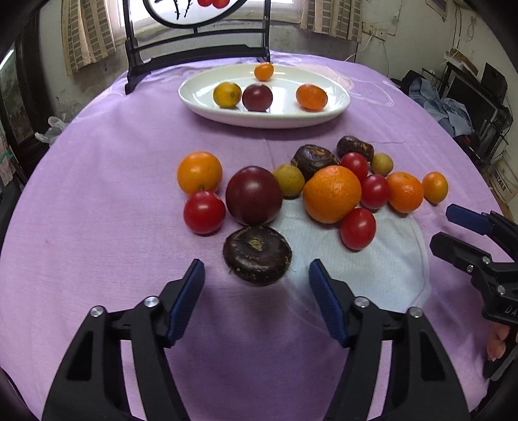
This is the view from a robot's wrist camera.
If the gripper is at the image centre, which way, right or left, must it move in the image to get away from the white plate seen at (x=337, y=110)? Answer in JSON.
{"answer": "left"}
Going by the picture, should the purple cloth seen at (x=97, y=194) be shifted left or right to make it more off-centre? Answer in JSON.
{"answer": "left"}
